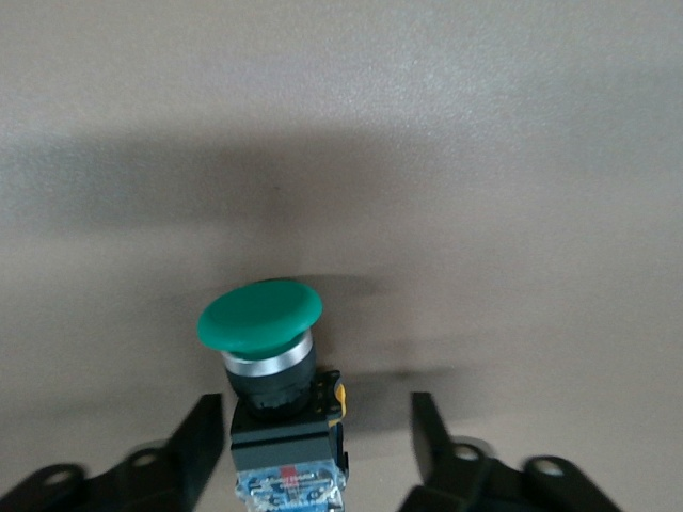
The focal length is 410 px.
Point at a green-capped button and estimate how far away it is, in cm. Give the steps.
Location: (254, 322)
Endpoints: (198, 335), (321, 305)
Size in pixels = sqrt((321 - 198)^2 + (335 - 305)^2) = 127 px
Actual size: about 3.8 cm
Depth = focal length * actual size / size in pixels = 410 * 3.8 / 127 = 12.3 cm
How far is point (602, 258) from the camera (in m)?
0.144
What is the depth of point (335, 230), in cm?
13.9
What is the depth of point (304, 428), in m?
0.128
